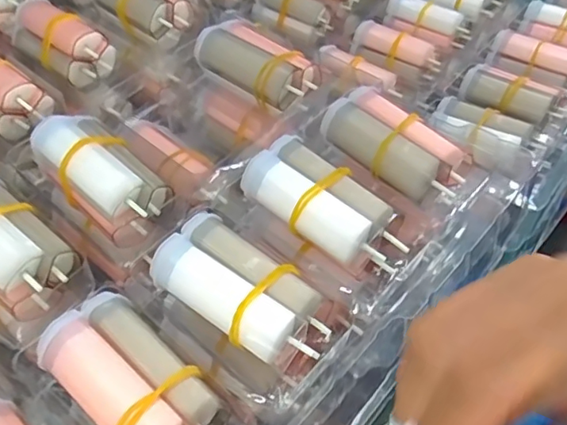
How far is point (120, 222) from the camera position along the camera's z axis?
0.783ft

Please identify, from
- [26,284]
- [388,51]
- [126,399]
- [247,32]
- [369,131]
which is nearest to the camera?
[126,399]

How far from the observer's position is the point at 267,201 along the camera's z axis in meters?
0.236

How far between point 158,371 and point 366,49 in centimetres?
31.0

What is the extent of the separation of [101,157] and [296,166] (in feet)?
0.288

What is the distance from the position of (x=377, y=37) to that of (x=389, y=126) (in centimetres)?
19.0

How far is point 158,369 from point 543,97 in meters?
0.309

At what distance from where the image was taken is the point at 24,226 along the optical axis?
232 millimetres

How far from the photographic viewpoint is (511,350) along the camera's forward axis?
14.0cm

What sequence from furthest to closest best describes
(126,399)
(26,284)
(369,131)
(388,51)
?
(388,51) → (369,131) → (26,284) → (126,399)

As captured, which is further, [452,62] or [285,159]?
[452,62]

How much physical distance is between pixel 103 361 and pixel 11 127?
0.160m

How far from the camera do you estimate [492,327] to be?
0.495ft

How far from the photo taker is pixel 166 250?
21.2cm

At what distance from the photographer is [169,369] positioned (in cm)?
19.2

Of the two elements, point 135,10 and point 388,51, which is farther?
point 388,51

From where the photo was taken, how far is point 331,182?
23.0cm

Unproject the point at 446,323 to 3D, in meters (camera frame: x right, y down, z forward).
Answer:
(0.047, 0.032, 0.159)

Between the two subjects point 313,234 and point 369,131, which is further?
point 369,131

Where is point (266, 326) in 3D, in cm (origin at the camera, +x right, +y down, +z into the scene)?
(-0.6, 4.1, 20.0)

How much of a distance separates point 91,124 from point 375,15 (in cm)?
34.3

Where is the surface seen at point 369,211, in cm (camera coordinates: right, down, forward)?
(3.5, 0.0, 22.3)

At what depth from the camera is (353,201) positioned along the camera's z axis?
226 mm
